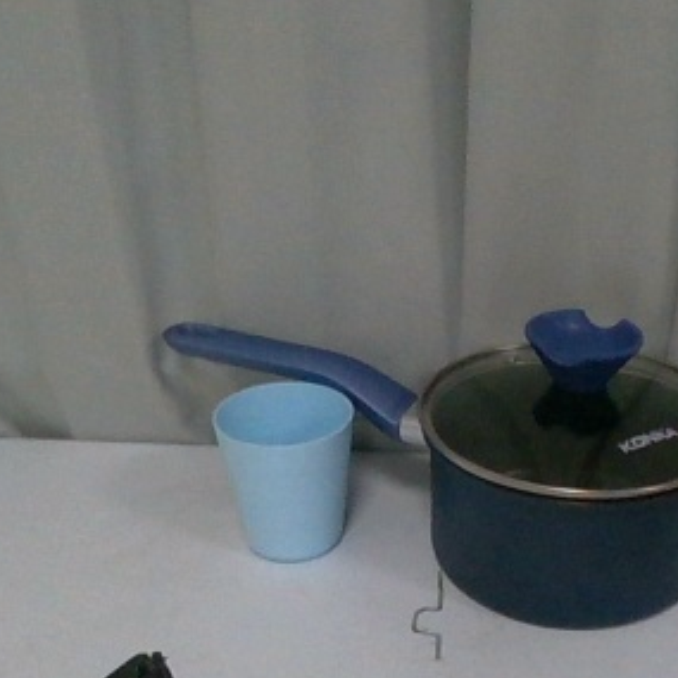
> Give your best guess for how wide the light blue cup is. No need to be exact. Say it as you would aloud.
six centimetres
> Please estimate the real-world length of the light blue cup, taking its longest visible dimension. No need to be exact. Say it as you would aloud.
ten centimetres
